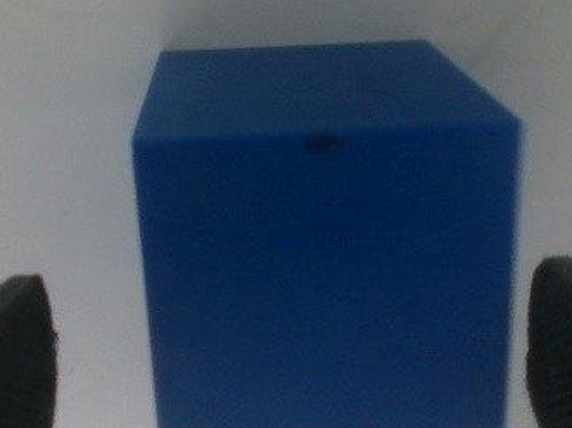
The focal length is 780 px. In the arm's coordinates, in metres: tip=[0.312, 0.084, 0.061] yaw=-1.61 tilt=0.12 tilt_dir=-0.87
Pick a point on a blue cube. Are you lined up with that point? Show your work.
Blue cube: at (322, 235)
Where the gripper would land: (296, 334)
Error right in the picture ≈ 0.003 m
Error up in the picture ≈ 0.019 m
Picture right, in the arm's axes = (cos(yaw), sin(yaw)) = (cos(-1.61), sin(-1.61)) = (-0.039, -0.999)
Picture up, in the arm's axes = (-sin(yaw), cos(yaw)) = (0.999, -0.039)
Move = error right * picture right + error up * picture up = 0.003 * (-0.039, -0.999) + 0.019 * (0.999, -0.039) = (0.019, -0.004) m
Goal = tip + move = (0.312, 0.084) + (0.019, -0.004) = (0.331, 0.080) m
Length of the move = sqrt(0.019^2 + (-0.004)^2) = 0.019 m
Lined up (within 0.02 m)? 0.019 < 0.02, so yes
